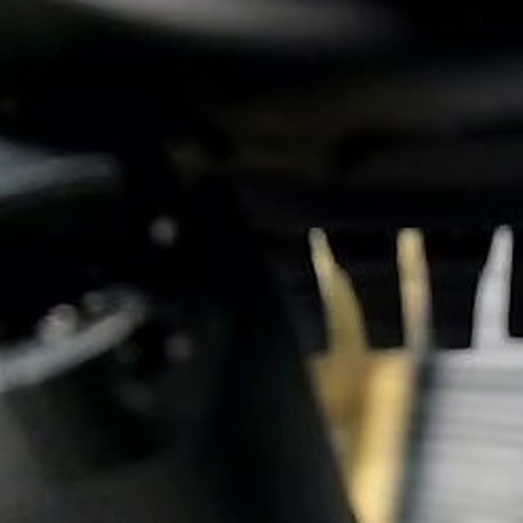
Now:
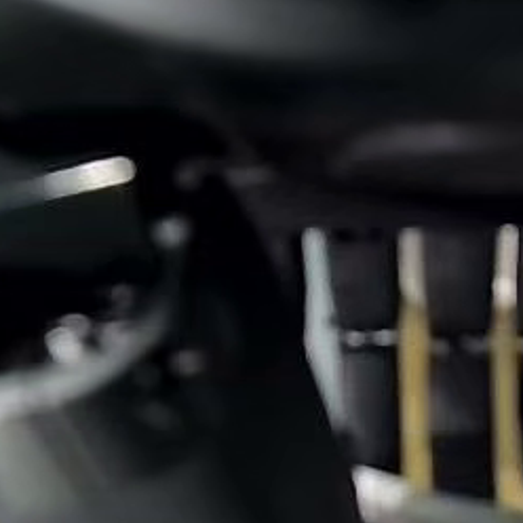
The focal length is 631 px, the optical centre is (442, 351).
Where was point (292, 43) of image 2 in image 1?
on the gripper
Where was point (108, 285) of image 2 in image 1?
on the gripper
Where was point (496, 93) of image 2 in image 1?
on the gripper
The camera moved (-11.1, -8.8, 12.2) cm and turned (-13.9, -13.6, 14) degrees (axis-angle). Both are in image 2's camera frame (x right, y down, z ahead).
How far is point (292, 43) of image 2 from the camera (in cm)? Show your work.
Same point in image 1: it moves with the camera, so can't triangulate
Depth ≈ 4.8 cm
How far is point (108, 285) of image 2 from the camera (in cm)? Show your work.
Same point in image 1: it moves with the camera, so can't triangulate
Depth ≈ 5.9 cm
